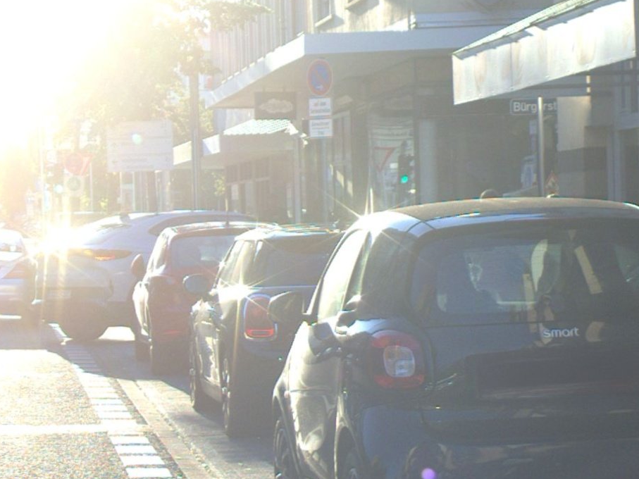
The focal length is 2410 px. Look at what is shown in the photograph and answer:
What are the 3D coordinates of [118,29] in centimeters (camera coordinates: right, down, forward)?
(-303, -314, 3637)

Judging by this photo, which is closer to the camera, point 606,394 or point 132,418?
point 606,394

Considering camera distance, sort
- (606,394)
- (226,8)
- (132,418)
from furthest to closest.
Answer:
(226,8) → (132,418) → (606,394)

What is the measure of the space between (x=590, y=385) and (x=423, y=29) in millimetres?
27786

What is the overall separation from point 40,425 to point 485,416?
8660mm

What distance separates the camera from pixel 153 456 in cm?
1551

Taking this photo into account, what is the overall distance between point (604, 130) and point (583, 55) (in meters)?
4.92

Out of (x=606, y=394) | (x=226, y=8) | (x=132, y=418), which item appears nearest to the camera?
(x=606, y=394)

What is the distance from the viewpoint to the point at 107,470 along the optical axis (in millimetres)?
14553

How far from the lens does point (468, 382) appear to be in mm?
9507

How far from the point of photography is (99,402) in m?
20.1

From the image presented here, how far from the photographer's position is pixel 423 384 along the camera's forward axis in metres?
9.58

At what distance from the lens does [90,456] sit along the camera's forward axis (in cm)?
1548

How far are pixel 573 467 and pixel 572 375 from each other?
375 mm

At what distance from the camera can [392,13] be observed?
40.2 m

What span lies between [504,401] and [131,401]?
35.5ft

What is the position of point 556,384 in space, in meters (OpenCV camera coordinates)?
(0.94, 0.57, 9.58)

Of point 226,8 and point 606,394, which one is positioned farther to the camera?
point 226,8

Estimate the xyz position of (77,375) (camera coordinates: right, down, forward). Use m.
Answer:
(-2.38, 1.32, 23.66)

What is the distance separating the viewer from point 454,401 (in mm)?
9530

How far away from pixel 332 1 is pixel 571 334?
37.9 metres

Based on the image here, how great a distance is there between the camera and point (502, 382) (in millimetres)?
9502

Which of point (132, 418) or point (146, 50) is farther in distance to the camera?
point (146, 50)
